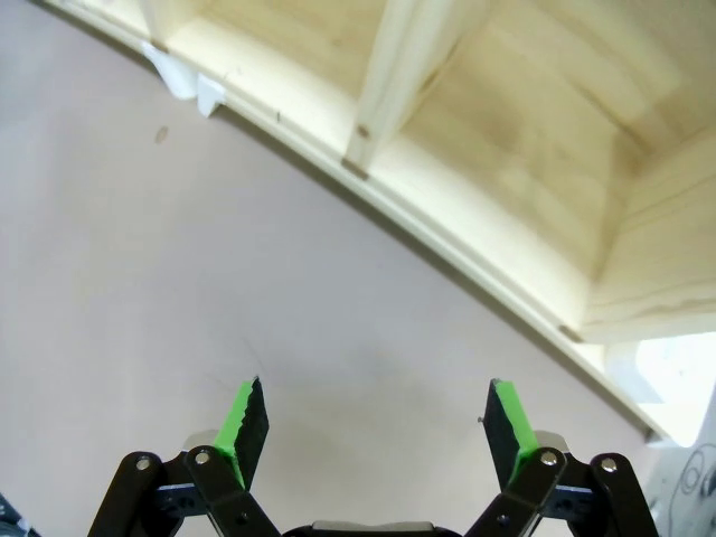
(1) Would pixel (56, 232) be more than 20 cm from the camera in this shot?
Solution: yes
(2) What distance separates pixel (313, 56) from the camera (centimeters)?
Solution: 26.0
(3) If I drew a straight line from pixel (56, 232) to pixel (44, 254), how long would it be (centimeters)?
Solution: 2.2
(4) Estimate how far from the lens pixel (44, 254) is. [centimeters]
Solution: 27.0
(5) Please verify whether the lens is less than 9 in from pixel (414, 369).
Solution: no
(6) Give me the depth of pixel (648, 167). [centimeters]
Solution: 27.7
